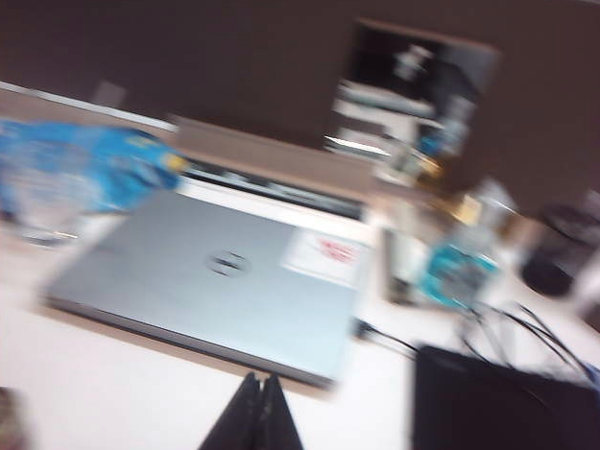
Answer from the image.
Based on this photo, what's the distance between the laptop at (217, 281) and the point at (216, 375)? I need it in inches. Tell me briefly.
Straight-line distance, the laptop at (217, 281) to the point at (216, 375): 4.3in.
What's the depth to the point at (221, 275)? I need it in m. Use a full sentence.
From where the picture was taken, the point at (221, 275) is about 0.506m away.
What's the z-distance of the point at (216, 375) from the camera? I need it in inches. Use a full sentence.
The point at (216, 375) has a depth from the camera of 16.7in.
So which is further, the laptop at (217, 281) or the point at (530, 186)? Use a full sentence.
Of the laptop at (217, 281) and the point at (530, 186), the more distant from the viewpoint is the point at (530, 186).
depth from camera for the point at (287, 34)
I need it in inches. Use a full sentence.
The point at (287, 34) has a depth from the camera of 26.6in.
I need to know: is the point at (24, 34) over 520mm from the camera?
Yes.
